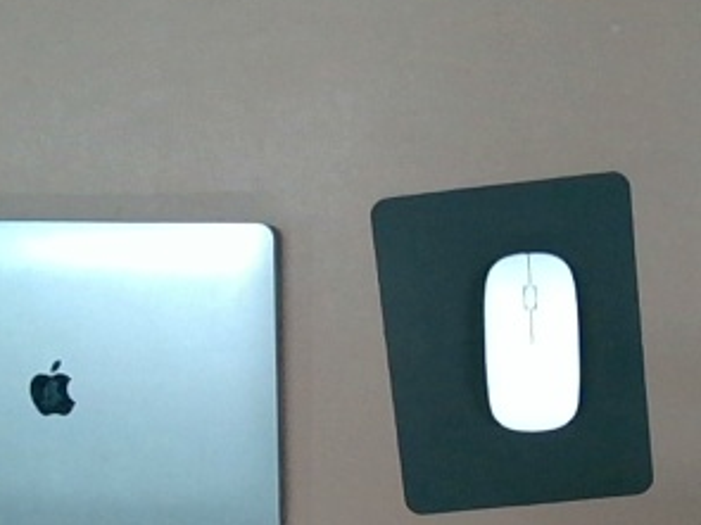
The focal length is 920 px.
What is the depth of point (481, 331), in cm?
59.7
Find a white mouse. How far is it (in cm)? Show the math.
Position in the image: (533, 288)
Edges: (532, 252), (532, 431)
Size in the image = 431 - 252 = 179 px
Physical size ~ 11.2 cm
Depth = focal length * physical size / size in the image = 920 * 11.2 / 179 = 57.6 cm
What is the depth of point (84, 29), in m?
0.579
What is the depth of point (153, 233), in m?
0.589
